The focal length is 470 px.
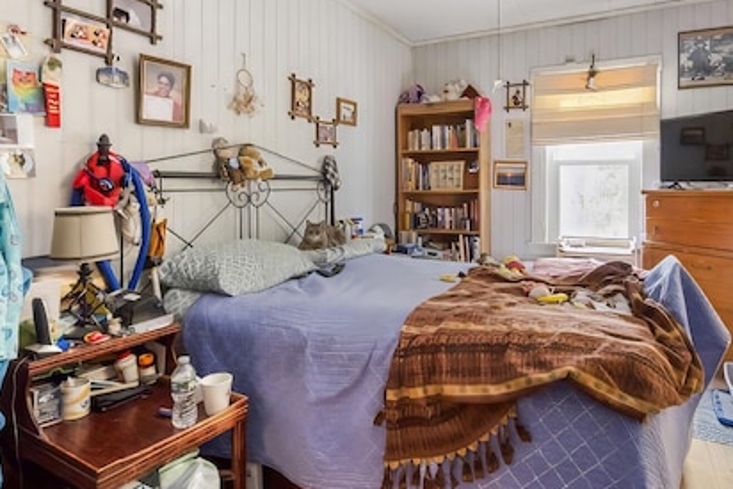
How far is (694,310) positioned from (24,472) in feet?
8.43

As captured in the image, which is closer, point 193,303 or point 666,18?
point 193,303

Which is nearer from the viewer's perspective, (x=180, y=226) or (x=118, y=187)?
(x=118, y=187)

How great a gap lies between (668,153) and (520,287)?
7.09 feet

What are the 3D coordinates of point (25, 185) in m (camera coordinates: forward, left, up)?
(1.91, 1.29, 0.23)

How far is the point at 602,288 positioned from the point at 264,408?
148cm

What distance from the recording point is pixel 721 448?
2.21 metres

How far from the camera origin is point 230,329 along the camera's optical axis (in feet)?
6.28

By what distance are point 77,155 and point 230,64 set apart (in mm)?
996

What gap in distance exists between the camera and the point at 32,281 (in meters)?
1.65

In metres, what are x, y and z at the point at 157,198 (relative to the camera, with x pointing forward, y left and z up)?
(2.31, 0.97, 0.23)

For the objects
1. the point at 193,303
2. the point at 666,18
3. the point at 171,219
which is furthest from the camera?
the point at 666,18

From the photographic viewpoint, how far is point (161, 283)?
7.33 feet

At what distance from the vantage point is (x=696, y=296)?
1.80 meters

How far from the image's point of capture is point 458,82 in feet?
13.3

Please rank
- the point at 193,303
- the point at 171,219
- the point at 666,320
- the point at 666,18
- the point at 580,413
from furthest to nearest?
the point at 666,18 → the point at 171,219 → the point at 193,303 → the point at 666,320 → the point at 580,413

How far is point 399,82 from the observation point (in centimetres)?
432

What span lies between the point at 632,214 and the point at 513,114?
1315 millimetres

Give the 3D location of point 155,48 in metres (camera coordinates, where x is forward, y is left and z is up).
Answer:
(2.33, 1.01, 0.96)

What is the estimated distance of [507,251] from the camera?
4181 millimetres

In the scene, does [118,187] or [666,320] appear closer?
[666,320]

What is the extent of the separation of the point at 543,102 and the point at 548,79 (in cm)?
20

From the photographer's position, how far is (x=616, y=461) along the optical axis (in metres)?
1.21
